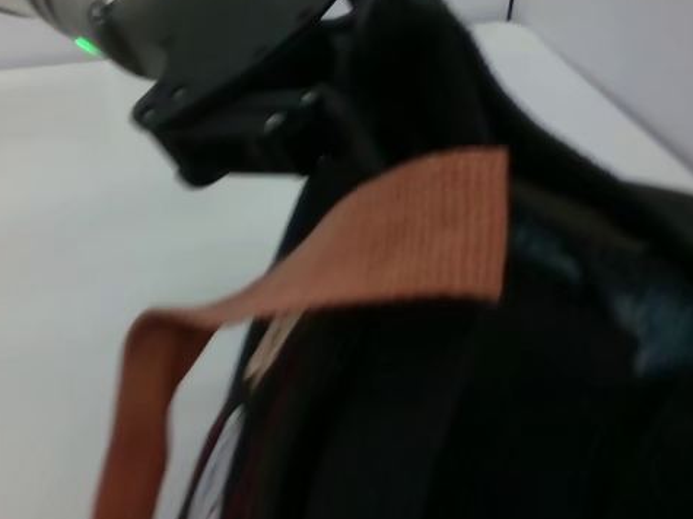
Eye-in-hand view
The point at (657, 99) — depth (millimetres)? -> about 720mm
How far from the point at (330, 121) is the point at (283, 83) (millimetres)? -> about 29mm
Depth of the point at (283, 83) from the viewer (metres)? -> about 0.211m
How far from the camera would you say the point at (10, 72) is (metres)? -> about 0.750m
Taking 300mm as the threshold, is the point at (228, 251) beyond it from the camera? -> yes
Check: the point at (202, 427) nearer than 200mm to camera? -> no
